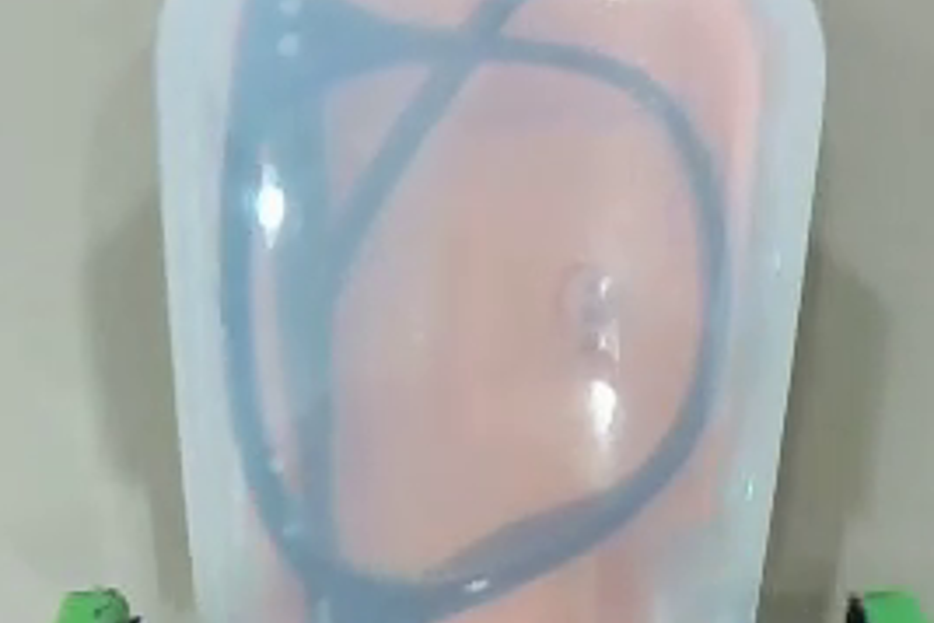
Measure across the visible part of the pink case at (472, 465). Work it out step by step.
Actual size ≈ 6.8 cm
Edge pixels: (183, 465), (774, 465)
Apparent size = 774 - 183 = 591 px
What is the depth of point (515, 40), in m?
0.123
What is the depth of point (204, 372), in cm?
13.5
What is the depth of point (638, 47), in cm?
12.4
